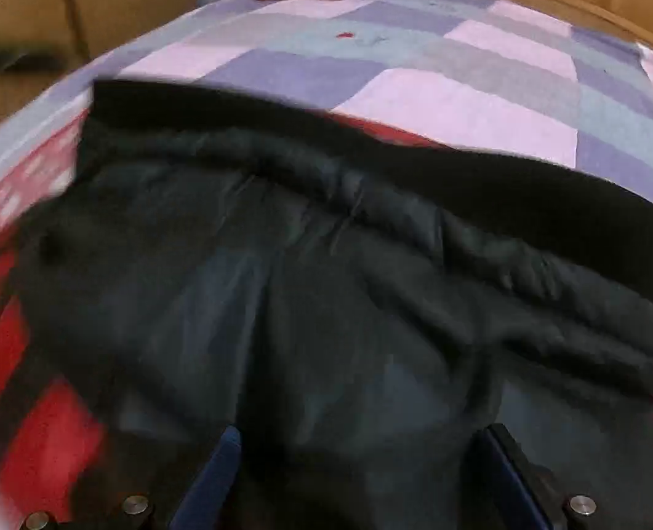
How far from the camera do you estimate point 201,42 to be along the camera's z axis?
0.81 m

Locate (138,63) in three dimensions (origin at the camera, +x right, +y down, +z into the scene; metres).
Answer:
(-0.476, -0.523, 0.774)

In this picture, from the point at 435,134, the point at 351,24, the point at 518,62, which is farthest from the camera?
the point at 351,24

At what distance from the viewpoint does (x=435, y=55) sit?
0.64 metres

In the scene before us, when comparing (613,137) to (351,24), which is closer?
(613,137)

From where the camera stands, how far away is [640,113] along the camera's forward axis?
0.58 meters

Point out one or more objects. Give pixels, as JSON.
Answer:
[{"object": "jacket", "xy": [349, 292]}]

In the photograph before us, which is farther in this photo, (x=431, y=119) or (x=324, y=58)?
(x=324, y=58)

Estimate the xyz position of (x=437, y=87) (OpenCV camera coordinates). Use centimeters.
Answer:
(16.3, -28.5, 53.1)

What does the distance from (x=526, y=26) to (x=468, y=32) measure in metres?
0.41

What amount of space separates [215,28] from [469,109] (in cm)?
81.4

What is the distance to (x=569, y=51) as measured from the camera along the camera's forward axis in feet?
2.69

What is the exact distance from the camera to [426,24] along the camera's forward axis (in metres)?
0.83

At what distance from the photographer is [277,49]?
690 millimetres

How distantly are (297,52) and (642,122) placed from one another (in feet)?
2.35

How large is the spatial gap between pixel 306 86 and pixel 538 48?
68.9cm

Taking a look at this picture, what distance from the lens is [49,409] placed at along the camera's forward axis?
0.635 feet

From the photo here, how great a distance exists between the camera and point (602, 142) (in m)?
0.45
